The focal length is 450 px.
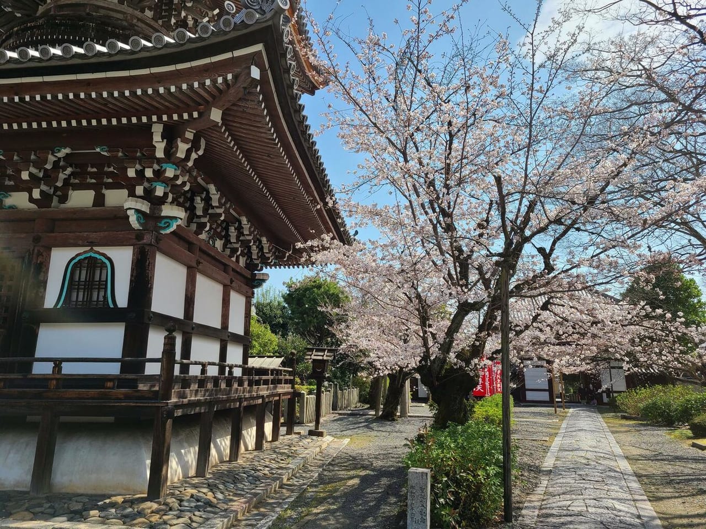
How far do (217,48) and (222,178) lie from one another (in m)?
3.34

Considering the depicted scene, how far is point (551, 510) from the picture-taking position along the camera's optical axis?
21.5 ft

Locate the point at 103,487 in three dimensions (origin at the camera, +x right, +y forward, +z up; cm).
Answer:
(-338, 606, -302)

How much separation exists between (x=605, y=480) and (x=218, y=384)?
24.1ft

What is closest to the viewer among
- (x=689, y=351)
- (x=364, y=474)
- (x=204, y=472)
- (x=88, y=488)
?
(x=88, y=488)

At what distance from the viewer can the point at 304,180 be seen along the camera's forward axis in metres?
8.28

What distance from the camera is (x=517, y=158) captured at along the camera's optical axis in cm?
872

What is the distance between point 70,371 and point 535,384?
33956 mm

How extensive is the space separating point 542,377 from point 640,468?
24597mm

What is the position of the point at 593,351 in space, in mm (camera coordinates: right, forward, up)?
(6180, 11477, -2230)

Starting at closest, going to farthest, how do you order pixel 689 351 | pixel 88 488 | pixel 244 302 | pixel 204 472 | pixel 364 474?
1. pixel 88 488
2. pixel 204 472
3. pixel 364 474
4. pixel 244 302
5. pixel 689 351

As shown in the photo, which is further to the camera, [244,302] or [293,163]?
[244,302]

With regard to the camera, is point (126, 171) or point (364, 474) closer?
point (126, 171)

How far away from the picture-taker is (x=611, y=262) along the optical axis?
25.9 feet

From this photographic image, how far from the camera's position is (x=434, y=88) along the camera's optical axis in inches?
336

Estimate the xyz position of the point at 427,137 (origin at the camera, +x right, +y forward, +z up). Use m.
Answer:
(1.49, 8.94, 2.54)

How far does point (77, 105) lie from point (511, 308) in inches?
362

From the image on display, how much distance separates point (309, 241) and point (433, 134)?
3885mm

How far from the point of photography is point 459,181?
8336mm

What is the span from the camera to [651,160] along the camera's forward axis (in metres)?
8.38

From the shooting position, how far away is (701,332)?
11.3 metres

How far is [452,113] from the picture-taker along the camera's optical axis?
851 centimetres

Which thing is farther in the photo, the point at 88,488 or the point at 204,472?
the point at 204,472
